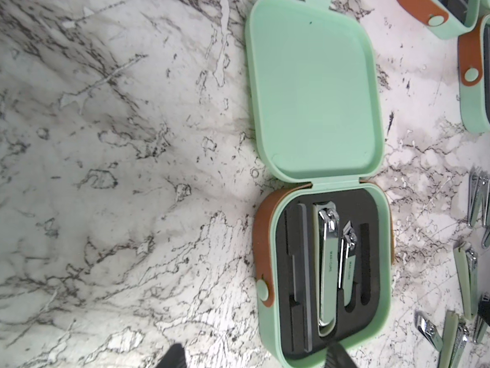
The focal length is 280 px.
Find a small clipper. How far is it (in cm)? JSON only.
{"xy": [349, 239], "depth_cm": 19.6}
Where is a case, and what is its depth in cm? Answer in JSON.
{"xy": [310, 53], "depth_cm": 18.8}
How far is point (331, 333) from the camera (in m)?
0.20
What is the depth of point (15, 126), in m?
0.12
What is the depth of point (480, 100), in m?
0.27
